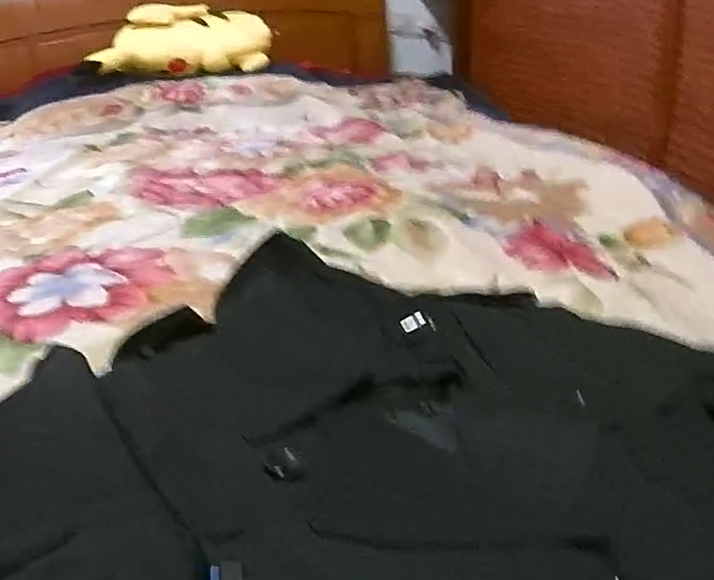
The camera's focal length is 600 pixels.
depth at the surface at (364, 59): 1.84 m
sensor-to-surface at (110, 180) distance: 0.84 m
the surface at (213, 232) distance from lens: 0.67 m
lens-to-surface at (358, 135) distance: 1.14 m
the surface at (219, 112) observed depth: 1.29 m
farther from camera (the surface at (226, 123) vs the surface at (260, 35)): the surface at (260, 35)
